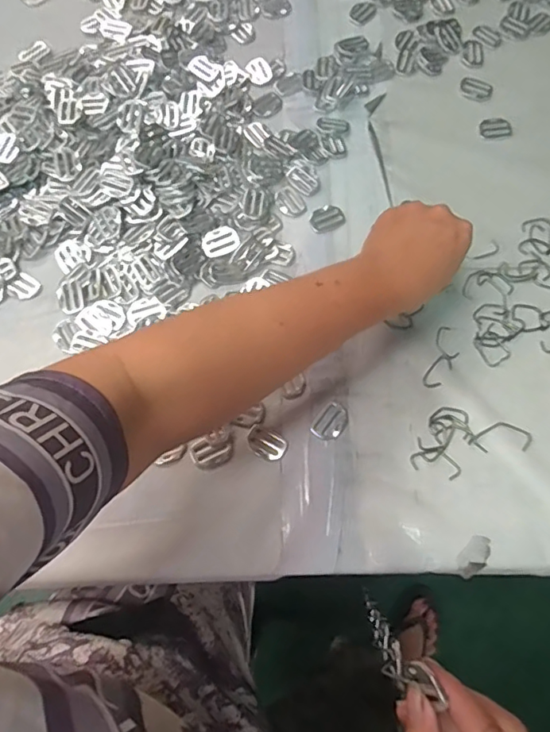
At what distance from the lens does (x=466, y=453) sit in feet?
1.411

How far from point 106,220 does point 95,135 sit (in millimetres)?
89

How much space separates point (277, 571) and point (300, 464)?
0.274 ft

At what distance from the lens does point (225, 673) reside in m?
0.464

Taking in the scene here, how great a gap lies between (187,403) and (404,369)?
21.6 cm

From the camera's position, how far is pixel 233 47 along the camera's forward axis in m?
0.578

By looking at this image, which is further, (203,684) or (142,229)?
(142,229)

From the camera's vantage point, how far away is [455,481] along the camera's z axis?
0.423 meters

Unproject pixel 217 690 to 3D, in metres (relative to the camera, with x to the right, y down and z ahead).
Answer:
(-0.047, 0.266, 0.431)

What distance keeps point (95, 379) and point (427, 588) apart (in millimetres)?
1039

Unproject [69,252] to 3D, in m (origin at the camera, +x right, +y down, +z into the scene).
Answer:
(-0.195, -0.108, 0.499)

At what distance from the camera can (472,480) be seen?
0.423 meters

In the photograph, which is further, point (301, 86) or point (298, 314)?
point (301, 86)

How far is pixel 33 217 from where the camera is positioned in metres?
0.504

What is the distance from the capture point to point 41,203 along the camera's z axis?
1.666ft

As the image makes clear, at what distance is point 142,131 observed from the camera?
51.2 centimetres

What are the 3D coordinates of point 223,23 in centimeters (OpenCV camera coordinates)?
(-5.8, -38.5, 58.9)

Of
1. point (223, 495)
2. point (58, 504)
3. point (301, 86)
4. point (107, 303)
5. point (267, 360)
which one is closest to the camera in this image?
point (58, 504)

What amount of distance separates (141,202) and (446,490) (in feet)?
1.218

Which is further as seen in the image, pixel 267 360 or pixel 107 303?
pixel 107 303

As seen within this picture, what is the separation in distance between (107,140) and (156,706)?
471mm

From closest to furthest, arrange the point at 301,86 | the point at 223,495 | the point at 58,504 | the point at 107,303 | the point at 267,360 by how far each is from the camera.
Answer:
the point at 58,504 < the point at 267,360 < the point at 223,495 < the point at 107,303 < the point at 301,86

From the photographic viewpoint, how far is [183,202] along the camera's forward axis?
492 mm
